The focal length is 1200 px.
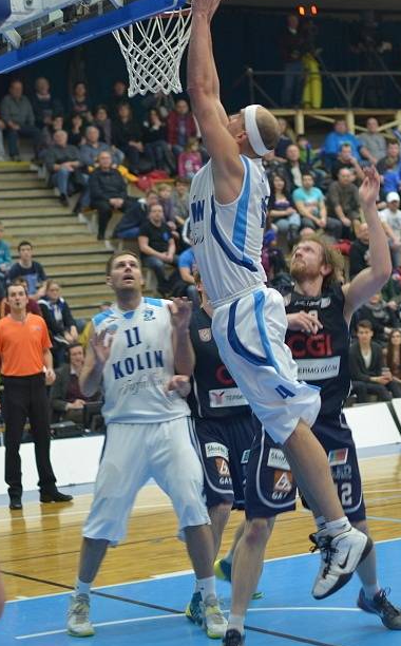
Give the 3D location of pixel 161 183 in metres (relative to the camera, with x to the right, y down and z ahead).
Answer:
(-0.68, -2.47, 21.19)

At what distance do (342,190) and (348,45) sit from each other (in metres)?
8.22

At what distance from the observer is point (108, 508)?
6644 millimetres

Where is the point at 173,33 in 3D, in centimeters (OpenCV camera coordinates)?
(-18, -194, 802)

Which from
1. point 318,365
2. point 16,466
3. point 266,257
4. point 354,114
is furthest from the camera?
point 354,114

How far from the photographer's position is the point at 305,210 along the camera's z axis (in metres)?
21.3

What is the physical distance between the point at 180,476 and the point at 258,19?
23.0 m

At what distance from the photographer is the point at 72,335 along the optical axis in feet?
53.7

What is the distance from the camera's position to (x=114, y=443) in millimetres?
6820

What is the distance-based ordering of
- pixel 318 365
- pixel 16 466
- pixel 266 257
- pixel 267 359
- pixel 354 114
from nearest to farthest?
1. pixel 267 359
2. pixel 318 365
3. pixel 16 466
4. pixel 266 257
5. pixel 354 114

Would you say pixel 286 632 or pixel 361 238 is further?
pixel 361 238

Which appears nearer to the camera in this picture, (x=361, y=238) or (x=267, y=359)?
(x=267, y=359)

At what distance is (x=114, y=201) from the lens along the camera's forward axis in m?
20.3

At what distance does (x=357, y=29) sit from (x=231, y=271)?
79.4 feet

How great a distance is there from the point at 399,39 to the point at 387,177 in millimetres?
7803

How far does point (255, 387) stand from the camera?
5.75 meters

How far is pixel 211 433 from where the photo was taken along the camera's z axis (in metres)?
7.32

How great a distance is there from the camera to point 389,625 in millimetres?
6482

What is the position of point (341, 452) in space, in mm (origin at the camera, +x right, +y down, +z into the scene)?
(777, 713, 6623)

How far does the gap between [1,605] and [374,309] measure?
15896mm

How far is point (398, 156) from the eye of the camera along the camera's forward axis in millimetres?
24345

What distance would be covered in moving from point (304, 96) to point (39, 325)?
49.9 ft

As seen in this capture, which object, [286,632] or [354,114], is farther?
[354,114]
